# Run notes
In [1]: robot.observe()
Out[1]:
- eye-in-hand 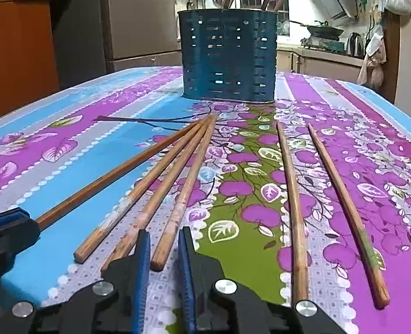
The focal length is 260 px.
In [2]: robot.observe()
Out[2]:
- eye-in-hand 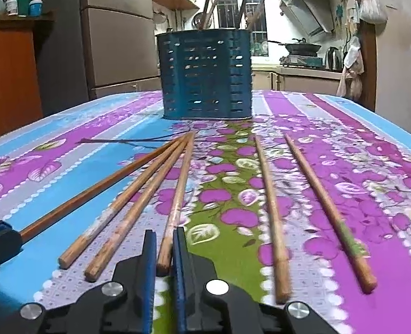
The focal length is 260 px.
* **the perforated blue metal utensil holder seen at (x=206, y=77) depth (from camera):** 38 cm.
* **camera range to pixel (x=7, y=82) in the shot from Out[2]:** 75 cm.
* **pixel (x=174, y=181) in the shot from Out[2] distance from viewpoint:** 21 cm.
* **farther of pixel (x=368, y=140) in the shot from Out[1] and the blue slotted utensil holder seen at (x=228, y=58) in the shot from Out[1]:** The blue slotted utensil holder seen at (x=228, y=58) in the shot from Out[1].
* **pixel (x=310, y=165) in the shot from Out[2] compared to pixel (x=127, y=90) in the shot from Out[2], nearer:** Pixel (x=310, y=165) in the shot from Out[2].
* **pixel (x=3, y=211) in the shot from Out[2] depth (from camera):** 16 cm.
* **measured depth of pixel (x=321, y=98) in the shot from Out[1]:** 44 cm.
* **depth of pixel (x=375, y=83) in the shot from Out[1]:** 127 cm.
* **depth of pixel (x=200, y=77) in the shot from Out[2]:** 38 cm.
